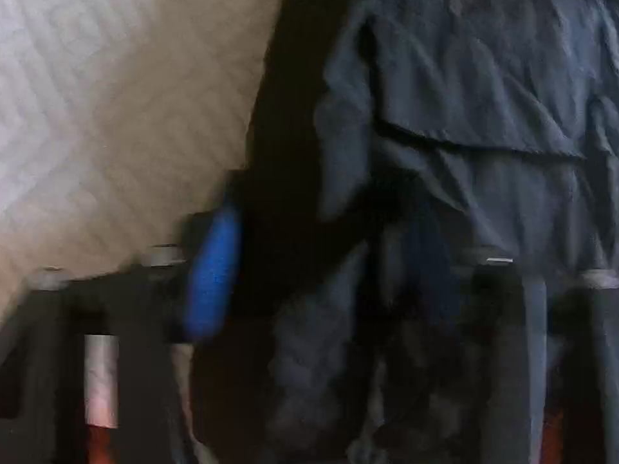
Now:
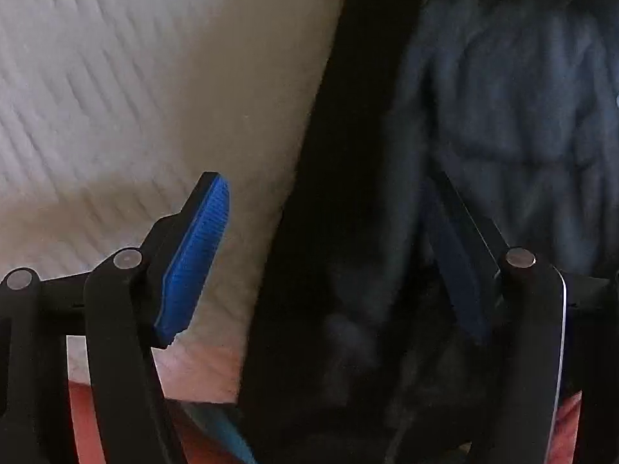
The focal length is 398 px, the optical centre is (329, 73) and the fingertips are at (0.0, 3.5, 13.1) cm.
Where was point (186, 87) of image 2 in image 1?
[111, 92]
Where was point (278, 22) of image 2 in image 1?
[223, 13]
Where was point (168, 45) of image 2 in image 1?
[92, 48]
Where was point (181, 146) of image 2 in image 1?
[100, 159]
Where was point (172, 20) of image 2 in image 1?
[99, 20]
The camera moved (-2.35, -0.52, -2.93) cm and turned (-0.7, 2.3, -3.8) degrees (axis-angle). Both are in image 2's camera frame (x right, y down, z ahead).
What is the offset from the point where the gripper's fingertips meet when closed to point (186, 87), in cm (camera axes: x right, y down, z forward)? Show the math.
Match in image 1: (111, 92)
Lens distortion: too large to triangulate
Depth by eye ≈ 14.4 cm
Right of the camera ≈ -5.4 cm
Down from the camera ≈ 0.5 cm
From the fingertips = (right, down, depth) - fingertips = (-5.4, 0.5, 14.4) - (0.0, 3.5, 13.1) = (-5.4, -3.0, 1.3) cm
Between the fingers? no
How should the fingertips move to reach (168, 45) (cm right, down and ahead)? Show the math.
Match in image 1: (92, 48)
Lens distortion: too large to triangulate
Depth by eye ≈ 14.5 cm
Right of the camera ≈ -6.2 cm
Down from the camera ≈ -1.1 cm
From the fingertips = (right, down, depth) - fingertips = (-6.2, -1.1, 14.5) - (0.0, 3.5, 13.1) = (-6.2, -4.6, 1.4) cm
Between the fingers? no
